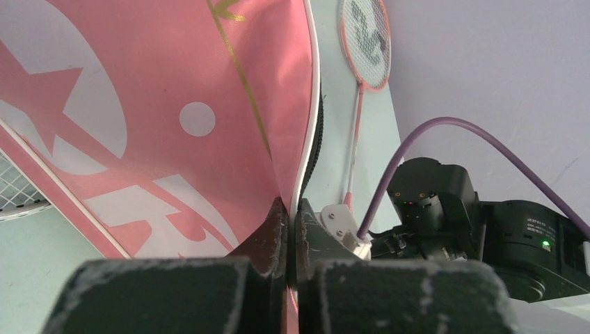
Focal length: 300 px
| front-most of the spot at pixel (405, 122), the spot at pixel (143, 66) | the spot at pixel (143, 66) |
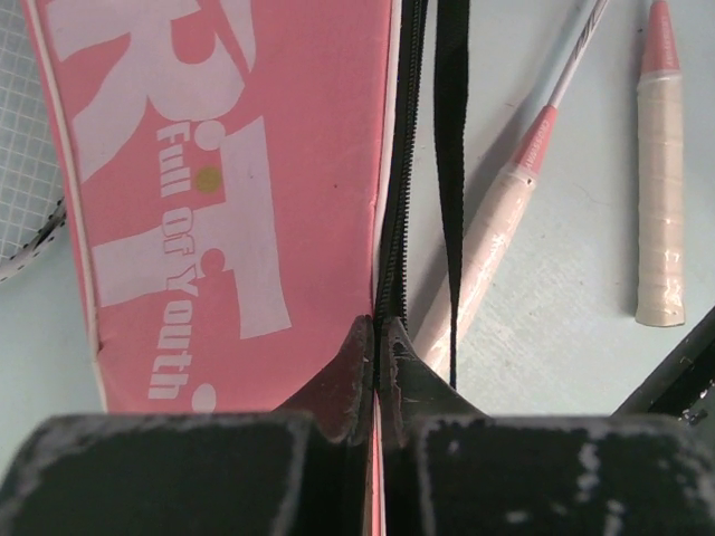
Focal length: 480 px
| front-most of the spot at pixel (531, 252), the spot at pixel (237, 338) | the spot at pixel (237, 338) |
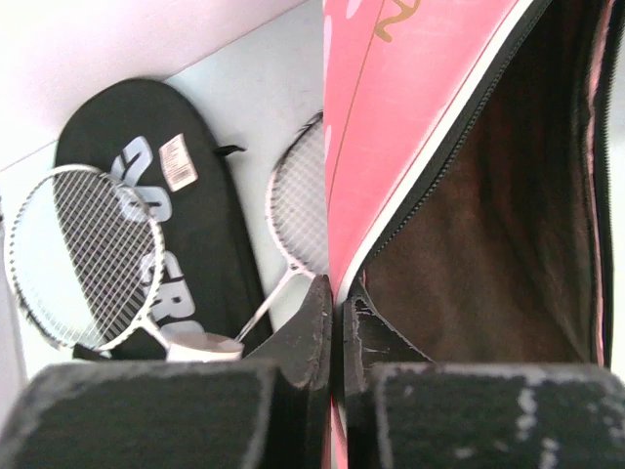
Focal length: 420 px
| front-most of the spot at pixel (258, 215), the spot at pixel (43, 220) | the spot at pixel (258, 215) |
